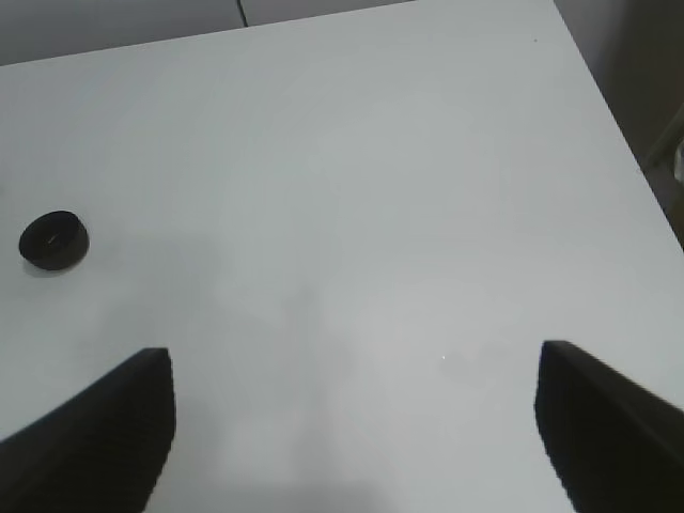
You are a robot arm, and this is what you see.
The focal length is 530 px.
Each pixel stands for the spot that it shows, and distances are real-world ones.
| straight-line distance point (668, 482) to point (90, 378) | 0.40m |
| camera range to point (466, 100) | 0.55m |
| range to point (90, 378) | 0.39m |
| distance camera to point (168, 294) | 0.43m |
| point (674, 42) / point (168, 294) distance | 0.86m |
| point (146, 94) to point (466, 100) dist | 0.34m |
